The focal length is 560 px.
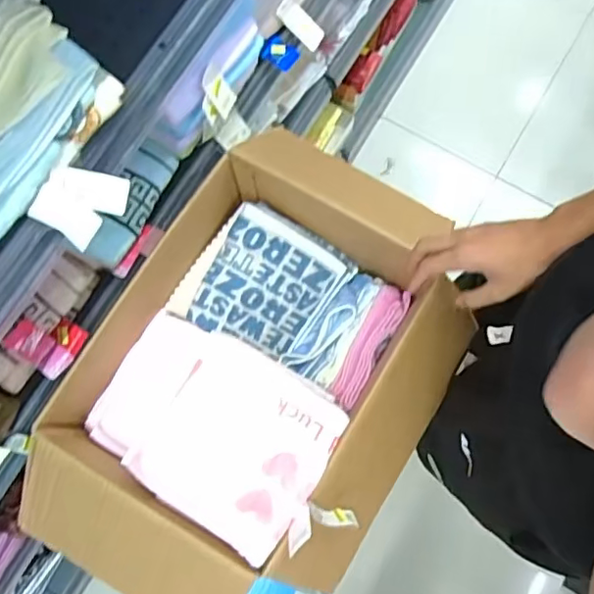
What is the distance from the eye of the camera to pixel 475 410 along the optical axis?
0.586 metres

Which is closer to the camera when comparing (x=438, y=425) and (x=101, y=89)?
(x=101, y=89)

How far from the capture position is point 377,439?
2.252ft

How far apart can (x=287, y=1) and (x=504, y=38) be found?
1.702 m

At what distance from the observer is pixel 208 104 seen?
715mm

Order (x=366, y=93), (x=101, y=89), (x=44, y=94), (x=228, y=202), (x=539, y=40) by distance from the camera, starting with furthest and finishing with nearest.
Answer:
(x=539, y=40)
(x=366, y=93)
(x=228, y=202)
(x=101, y=89)
(x=44, y=94)

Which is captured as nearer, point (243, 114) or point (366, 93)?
point (243, 114)

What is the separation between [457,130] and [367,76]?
47.44 inches

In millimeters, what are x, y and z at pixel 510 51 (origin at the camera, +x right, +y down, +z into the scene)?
(853, -982, 2256)

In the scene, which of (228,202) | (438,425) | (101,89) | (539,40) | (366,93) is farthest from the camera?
(539,40)

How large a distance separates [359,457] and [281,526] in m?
0.130

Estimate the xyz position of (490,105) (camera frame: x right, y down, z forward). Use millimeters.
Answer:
(833, -825, 2427)

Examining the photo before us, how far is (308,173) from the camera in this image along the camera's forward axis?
72.3 cm

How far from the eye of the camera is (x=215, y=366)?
0.669 metres

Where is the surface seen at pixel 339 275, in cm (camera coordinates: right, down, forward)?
(6.1, -3.0, 80.2)

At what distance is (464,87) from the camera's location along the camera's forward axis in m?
2.358

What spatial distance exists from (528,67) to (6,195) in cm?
237.2

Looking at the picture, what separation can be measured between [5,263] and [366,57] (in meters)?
1.108

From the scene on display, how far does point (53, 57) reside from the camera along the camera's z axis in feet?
1.607

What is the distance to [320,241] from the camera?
80.3cm

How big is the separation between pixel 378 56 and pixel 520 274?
1.031m

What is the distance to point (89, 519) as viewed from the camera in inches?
25.60
